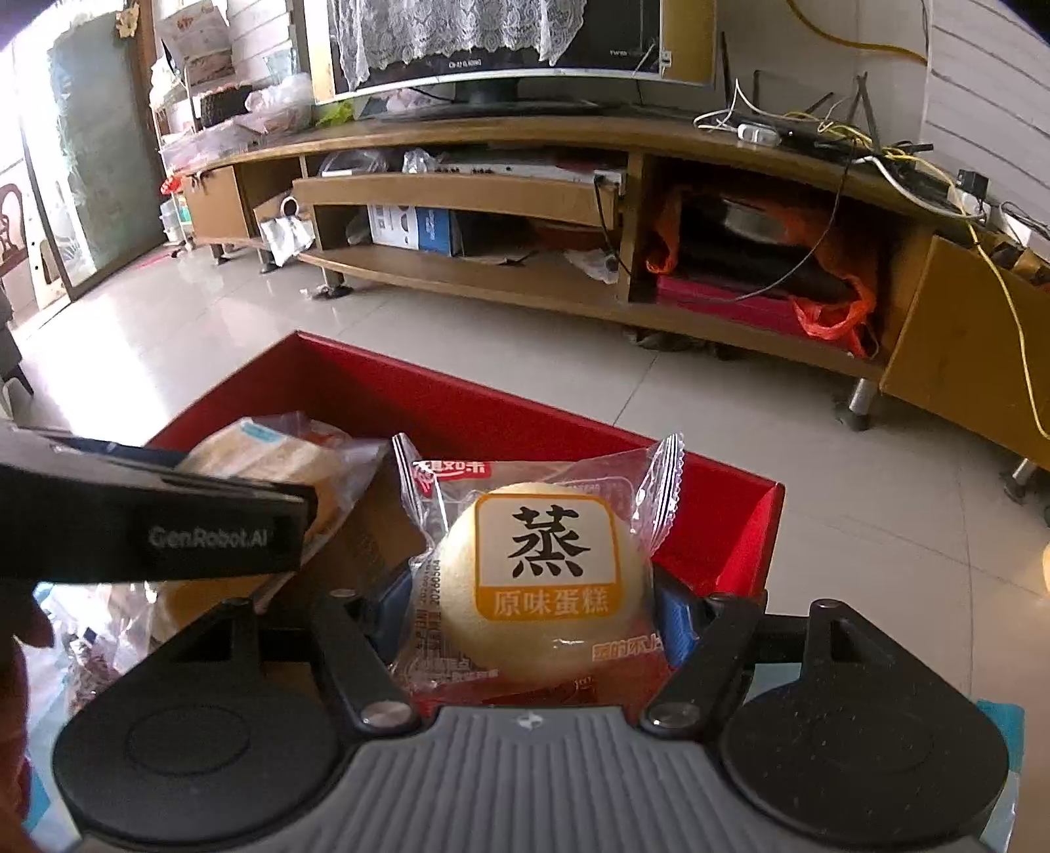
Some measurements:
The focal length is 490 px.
Input: What's the actual width across the round bun seen at (552, 647) (mm)?
Output: ~47 mm
Input: distance camera the television seen at (599, 45)
[mm]
Output: ~591 mm
